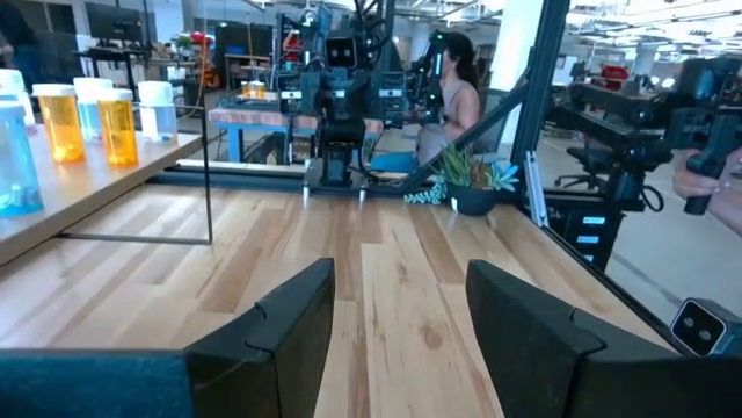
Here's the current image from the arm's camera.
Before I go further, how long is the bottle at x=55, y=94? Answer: 6.3 centimetres
